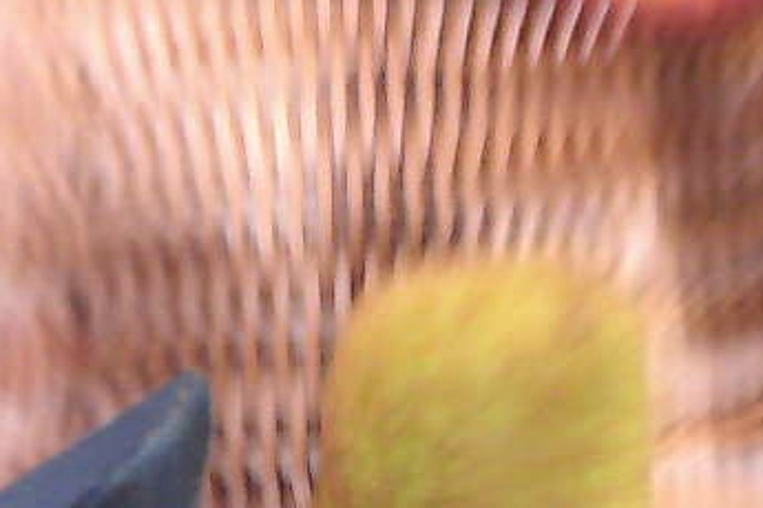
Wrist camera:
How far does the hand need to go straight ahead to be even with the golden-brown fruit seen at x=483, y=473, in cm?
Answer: Roughly 0.7 cm.
